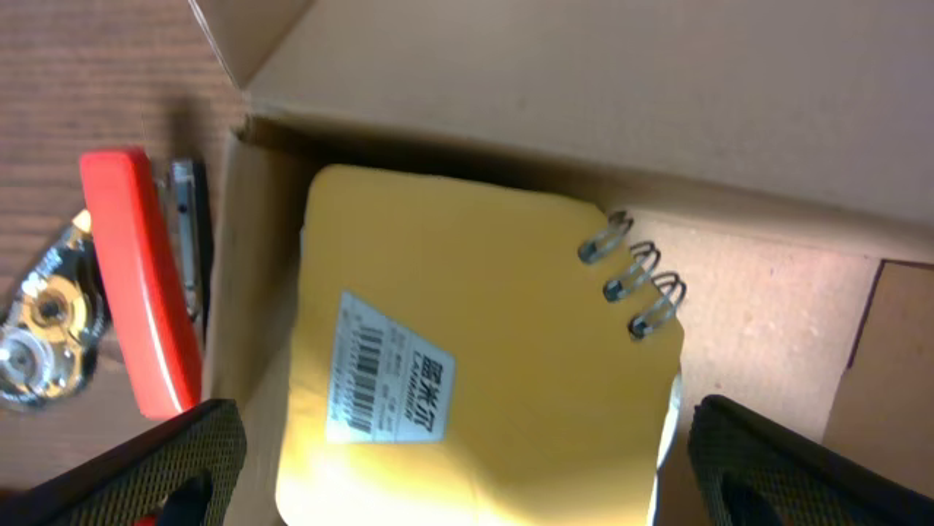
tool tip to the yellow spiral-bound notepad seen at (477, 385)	12 millimetres
